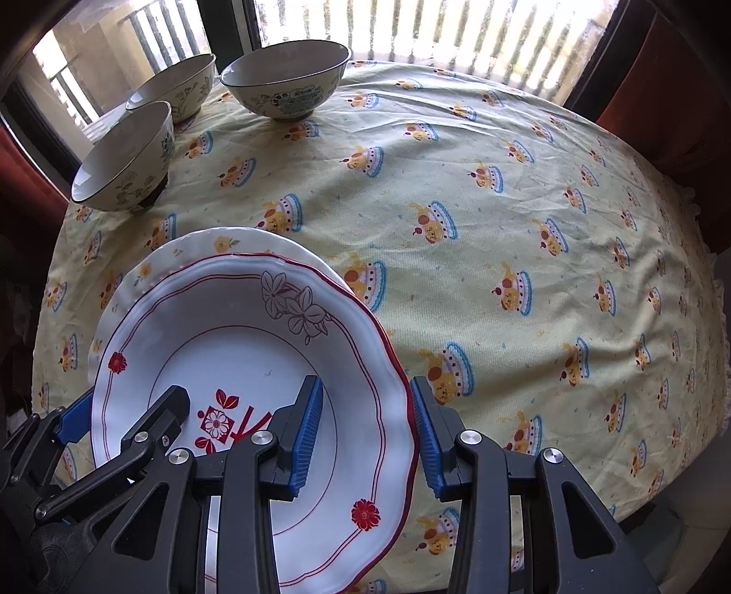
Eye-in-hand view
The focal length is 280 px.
Question: Find the distance between point <352, 363> and the plates at pixel <354, 404>.
Answer: 1.7 centimetres

Question: Find the distance between point <248, 405> and point <504, 226>.
Answer: 22.7 centimetres

Question: Find the distance between point <415, 203> and point <166, 257>.
Answer: 18.6 centimetres

Question: Find the distance between point <423, 547> and point <558, 347>.
Answer: 17.7 centimetres

Question: Which one's nearer, point <504, 226> or the plates at pixel <354, 404>?
Answer: The plates at pixel <354, 404>, I think.

